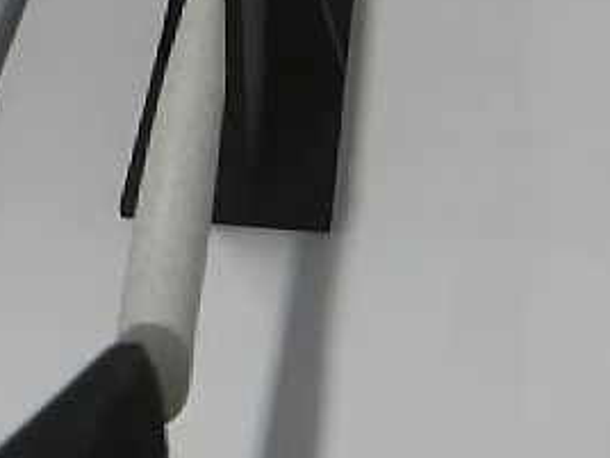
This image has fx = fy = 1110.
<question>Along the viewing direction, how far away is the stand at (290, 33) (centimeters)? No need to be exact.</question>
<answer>around 45 cm</answer>
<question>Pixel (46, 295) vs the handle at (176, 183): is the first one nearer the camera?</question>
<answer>no</answer>
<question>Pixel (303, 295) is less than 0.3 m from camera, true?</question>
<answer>no</answer>
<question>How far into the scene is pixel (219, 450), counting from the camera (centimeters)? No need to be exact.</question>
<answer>around 37 cm</answer>
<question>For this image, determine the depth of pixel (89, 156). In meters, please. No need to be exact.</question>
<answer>around 0.44 m</answer>
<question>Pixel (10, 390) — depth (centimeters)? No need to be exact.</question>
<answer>around 38 cm</answer>
